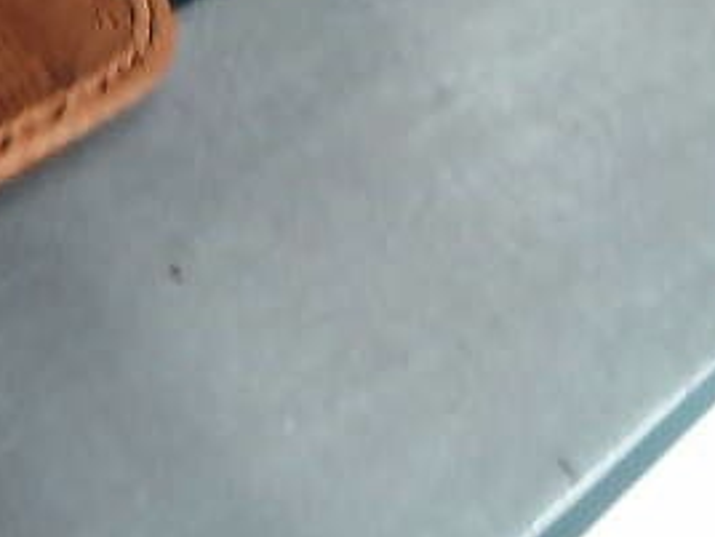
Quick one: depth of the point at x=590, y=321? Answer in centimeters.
About 46.4 centimeters.
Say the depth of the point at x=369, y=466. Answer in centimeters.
About 42.5 centimeters.
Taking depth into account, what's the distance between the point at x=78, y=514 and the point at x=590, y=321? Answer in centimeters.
About 20.0 centimeters.
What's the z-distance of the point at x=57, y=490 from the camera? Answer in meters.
About 0.406 meters.
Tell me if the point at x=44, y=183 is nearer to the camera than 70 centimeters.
Yes.
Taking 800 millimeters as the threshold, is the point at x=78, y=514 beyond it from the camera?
No.
